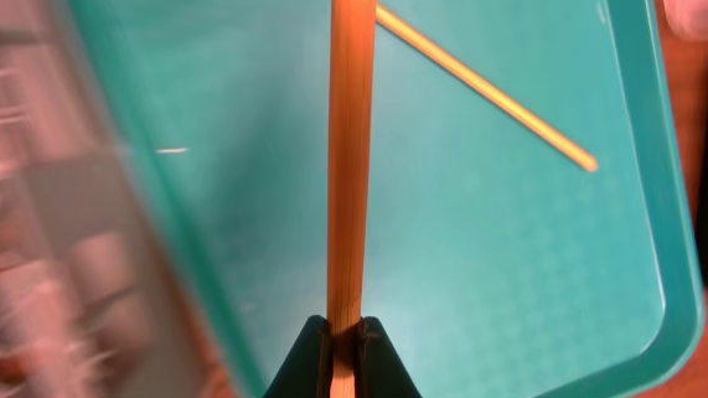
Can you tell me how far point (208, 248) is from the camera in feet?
0.791

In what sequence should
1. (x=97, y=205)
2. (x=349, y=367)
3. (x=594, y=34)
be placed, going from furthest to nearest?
(x=594, y=34) → (x=97, y=205) → (x=349, y=367)

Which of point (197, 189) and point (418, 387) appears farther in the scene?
point (418, 387)

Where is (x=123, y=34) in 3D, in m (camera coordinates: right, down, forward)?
(-0.126, -0.090, 0.214)

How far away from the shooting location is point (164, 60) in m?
0.220

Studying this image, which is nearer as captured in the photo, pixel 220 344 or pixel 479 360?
pixel 220 344

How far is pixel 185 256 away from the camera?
0.759 ft

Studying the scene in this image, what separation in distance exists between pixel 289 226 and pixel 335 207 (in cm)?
17.1

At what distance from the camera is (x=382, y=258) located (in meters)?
0.258

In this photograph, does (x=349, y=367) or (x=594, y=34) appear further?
(x=594, y=34)

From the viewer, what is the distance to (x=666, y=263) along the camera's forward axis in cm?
28.2

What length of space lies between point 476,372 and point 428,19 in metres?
0.235

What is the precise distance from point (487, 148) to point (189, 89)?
182 millimetres

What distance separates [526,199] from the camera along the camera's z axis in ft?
0.863

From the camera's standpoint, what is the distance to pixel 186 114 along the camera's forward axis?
0.227 m

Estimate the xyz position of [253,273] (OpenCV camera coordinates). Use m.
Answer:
(-0.062, 0.046, 0.249)

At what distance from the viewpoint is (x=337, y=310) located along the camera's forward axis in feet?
0.282

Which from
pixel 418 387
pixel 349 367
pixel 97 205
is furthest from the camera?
pixel 418 387

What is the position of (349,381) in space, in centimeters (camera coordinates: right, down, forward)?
(-0.1, 4.0, 8.9)

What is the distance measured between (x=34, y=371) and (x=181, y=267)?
0.113 meters

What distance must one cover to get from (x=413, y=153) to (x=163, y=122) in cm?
14.8

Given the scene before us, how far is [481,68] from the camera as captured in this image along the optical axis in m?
0.243

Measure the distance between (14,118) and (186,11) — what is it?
108 mm
